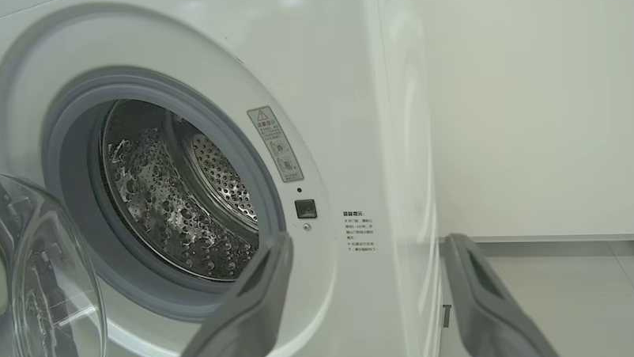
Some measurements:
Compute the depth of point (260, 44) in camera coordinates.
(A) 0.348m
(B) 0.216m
A
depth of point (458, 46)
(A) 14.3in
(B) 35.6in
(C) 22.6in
B
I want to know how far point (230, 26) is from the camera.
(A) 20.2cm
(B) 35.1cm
B
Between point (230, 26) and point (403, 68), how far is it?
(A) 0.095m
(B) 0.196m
B
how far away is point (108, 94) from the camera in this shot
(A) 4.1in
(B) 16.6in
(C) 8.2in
B
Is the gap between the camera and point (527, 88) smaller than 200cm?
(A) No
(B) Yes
B
